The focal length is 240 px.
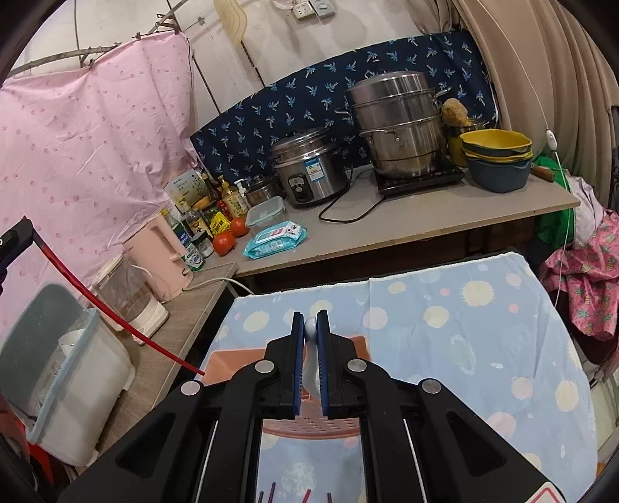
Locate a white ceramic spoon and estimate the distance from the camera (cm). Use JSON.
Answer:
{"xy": [310, 372], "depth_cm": 11.4}

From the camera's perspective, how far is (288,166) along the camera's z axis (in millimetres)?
779

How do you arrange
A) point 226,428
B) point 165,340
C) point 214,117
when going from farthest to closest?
point 214,117 > point 165,340 > point 226,428

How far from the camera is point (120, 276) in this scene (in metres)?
0.507

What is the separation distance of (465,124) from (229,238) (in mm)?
931

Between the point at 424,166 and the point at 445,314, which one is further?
the point at 424,166

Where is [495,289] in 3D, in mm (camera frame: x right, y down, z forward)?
(326, 51, 331)

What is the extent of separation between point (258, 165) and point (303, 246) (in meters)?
0.670

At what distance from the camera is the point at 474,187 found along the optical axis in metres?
0.566

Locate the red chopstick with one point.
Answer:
(306,497)

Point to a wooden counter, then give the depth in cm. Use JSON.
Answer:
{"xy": [387, 228], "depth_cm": 57.2}

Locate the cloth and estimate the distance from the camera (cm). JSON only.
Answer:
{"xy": [464, 329], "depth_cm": 30.6}

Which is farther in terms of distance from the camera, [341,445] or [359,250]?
[359,250]

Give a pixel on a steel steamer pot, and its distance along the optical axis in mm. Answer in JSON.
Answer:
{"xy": [399, 124], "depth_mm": 549}

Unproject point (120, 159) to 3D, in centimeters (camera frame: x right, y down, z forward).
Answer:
(-75.7, -39.8, 66.3)

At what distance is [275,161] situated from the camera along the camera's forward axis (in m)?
0.806

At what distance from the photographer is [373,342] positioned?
1.182 ft

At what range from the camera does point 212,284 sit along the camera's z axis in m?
0.626

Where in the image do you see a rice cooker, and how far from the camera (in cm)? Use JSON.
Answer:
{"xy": [310, 166], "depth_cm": 76.3}

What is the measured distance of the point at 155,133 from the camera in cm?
79.5

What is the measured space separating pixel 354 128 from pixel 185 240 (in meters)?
0.822

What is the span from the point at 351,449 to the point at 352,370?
266 millimetres

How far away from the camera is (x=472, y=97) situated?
607 millimetres
